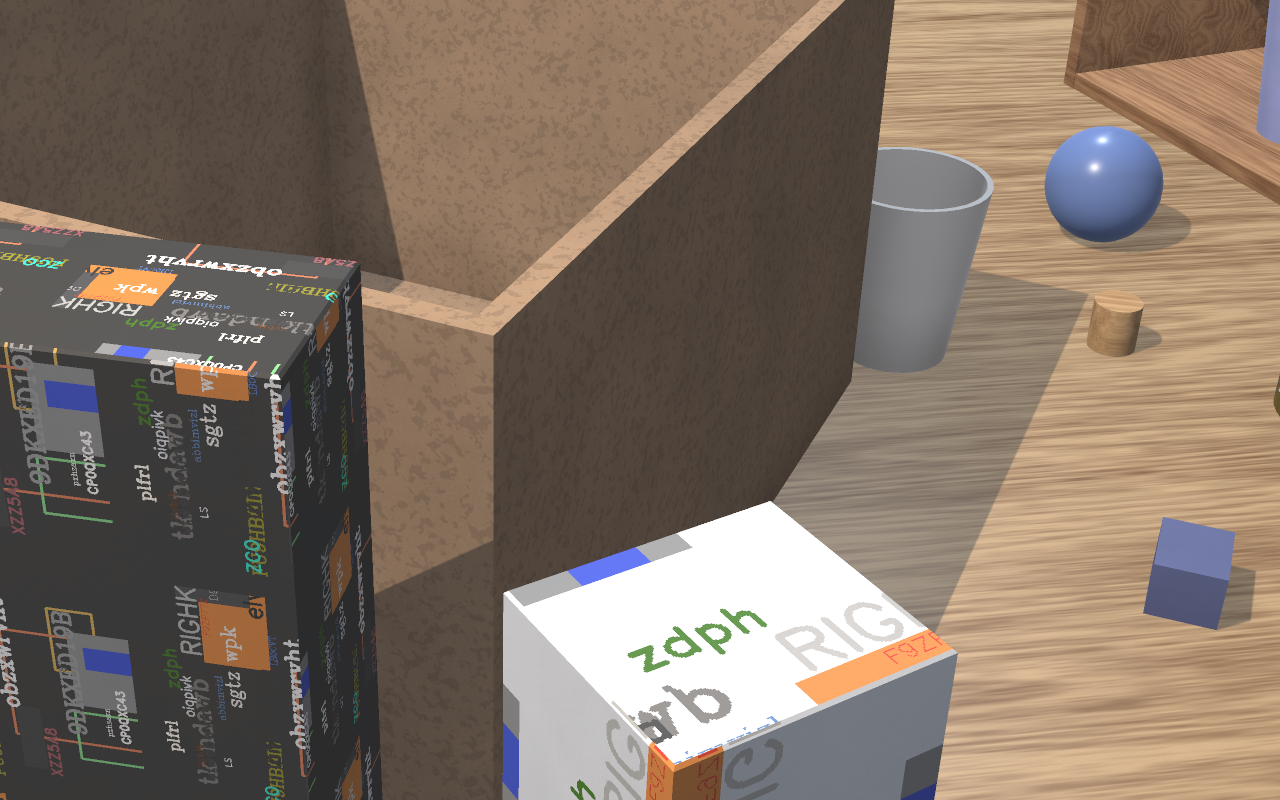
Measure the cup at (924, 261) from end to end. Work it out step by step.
Real size ≈ 11.3 cm
Edges: (912, 371), (937, 151)
Apparent size = √((937 - 912)² + (371 - 151)²) = 221 px
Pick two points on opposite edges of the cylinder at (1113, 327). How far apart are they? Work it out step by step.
Real size ≈ 3.4 cm
Edges: (1108, 355), (1121, 291)
Apparent size = √((1121 - 1108)² + (355 - 291)²) = 65 px
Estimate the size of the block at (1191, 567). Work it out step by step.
Real size ≈ 4.3 cm
Edges: (1179, 621), (1201, 525)
Apparent size = √((1201 - 1179)² + (621 - 525)²) = 98 px
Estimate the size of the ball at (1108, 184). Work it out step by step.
Real size ≈ 6.6 cm
Edges: (1044, 184), (1163, 184)
Apparent size = 1163 - 1044 = 119 px
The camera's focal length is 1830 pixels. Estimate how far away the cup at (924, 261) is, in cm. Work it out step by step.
Distance = focal length · real size / apparent size = 1830 · 11.3 / 221 = 93.6 cm
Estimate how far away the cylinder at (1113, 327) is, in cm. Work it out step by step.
Distance = focal length · real size / apparent size = 1830 · 3.4 / 65 = 95.7 cm
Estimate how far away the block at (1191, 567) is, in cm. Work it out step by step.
Distance = focal length · real size / apparent size = 1830 · 4.3 / 98 = 80.3 cm
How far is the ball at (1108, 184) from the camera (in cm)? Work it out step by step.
Distance = focal length · real size / apparent size = 1830 · 6.6 / 119 = 101.5 cm
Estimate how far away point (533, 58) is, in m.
0.889
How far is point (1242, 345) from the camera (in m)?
0.963
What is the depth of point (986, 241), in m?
1.062
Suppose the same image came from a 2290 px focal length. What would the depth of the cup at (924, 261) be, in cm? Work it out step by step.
Distance = focal length · real size / apparent size = 2290 · 11.3 / 221 = 117.1 cm
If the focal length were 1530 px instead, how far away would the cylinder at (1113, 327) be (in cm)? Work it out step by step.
Distance = focal length · real size / apparent size = 1530 · 3.4 / 65 = 80.0 cm
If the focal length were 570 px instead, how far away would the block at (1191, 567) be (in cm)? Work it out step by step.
Distance = focal length · real size / apparent size = 570 · 4.3 / 98 = 25.0 cm
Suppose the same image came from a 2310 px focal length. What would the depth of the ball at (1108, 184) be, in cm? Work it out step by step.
Distance = focal length · real size / apparent size = 2310 · 6.6 / 119 = 128.1 cm
